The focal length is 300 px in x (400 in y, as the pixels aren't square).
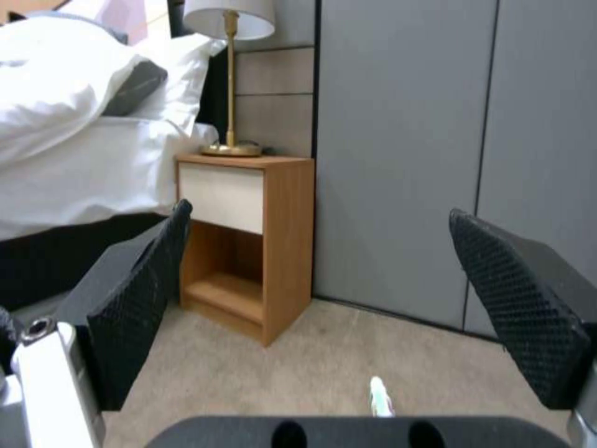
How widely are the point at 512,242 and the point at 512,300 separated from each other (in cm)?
1.3

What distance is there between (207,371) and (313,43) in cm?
86.4

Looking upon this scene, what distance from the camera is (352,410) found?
71.6 cm

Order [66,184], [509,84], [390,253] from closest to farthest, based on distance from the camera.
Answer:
[66,184]
[509,84]
[390,253]

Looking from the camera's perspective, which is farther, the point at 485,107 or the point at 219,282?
the point at 219,282

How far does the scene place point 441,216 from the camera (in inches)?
39.64

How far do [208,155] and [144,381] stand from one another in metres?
0.547

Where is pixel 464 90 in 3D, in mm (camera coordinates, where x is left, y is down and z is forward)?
(-511, -310, 930)

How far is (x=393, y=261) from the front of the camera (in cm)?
109.1

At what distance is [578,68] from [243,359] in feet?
3.596

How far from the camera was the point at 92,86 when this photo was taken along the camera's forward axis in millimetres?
741

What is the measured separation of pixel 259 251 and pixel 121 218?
0.517 m

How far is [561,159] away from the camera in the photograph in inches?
33.50

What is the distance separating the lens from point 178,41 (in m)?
1.144

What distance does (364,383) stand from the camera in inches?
31.43

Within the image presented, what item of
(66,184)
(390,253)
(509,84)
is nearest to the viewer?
(66,184)

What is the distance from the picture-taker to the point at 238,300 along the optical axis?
1.023 meters

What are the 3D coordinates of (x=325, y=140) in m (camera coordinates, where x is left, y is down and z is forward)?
(-0.099, -0.230, 1.122)

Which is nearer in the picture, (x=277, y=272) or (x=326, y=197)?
(x=277, y=272)

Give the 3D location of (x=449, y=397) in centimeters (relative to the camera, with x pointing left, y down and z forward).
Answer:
(-38.4, 33.1, 76.7)

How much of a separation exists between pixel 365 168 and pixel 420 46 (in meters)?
0.336

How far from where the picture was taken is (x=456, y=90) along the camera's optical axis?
3.075 ft
